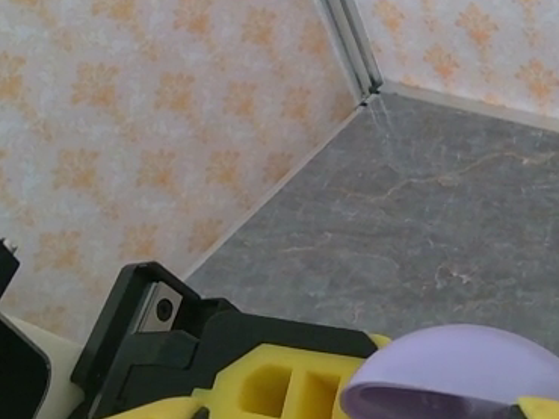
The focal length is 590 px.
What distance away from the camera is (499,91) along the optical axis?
2.331ft

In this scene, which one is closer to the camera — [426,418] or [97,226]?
[426,418]

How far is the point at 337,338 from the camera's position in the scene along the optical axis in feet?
0.42

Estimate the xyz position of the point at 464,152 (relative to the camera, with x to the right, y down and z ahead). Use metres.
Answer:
(0.216, -0.067, 0.668)

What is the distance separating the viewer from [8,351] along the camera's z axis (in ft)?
0.35

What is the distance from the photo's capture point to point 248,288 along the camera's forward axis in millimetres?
664

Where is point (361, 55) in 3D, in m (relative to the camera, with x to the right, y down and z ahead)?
(0.120, -0.225, 0.850)

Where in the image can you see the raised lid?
[472,372]

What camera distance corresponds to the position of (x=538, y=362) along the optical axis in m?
0.09

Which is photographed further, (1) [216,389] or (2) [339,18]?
(2) [339,18]

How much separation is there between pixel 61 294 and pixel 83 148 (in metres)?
0.17

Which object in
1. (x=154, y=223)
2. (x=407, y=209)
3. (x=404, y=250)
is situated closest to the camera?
(x=404, y=250)

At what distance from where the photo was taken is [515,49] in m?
0.64

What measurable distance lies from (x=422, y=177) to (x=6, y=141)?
44.0 centimetres

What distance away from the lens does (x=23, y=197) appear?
2.156ft

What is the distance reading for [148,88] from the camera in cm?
70.3

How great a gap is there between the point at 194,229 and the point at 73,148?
19.2 cm

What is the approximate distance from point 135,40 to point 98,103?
81 mm
